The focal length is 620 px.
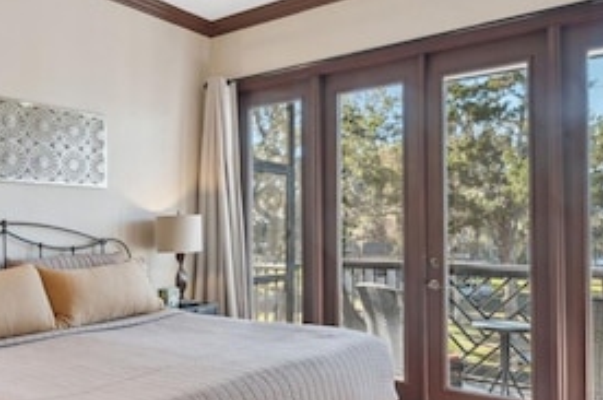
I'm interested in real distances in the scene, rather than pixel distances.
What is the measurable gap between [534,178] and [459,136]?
1.71 feet

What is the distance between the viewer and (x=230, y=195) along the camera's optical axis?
15.6ft

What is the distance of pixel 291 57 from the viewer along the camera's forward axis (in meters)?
4.64

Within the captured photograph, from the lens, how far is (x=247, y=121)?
4.95 meters

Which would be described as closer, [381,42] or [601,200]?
[601,200]

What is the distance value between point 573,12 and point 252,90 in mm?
2295

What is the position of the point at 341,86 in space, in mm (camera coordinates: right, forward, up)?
(262, 4498, 805)

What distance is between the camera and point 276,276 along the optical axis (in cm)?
473

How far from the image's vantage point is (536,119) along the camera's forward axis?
3727 millimetres

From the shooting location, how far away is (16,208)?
3564mm

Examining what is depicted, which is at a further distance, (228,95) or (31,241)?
(228,95)

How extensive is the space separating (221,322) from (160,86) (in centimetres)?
212

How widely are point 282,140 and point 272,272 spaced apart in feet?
3.33

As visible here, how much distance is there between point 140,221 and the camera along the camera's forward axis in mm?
4416

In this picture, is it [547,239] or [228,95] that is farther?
[228,95]

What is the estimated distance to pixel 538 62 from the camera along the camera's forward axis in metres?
3.76

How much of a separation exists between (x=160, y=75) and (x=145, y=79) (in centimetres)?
17

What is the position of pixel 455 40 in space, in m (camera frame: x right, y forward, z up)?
(0.92, 3.99, 0.98)

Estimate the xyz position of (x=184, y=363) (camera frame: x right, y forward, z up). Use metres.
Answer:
(-0.45, 2.30, -0.63)

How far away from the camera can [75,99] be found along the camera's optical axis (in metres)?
3.97

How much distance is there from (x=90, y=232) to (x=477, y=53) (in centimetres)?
272
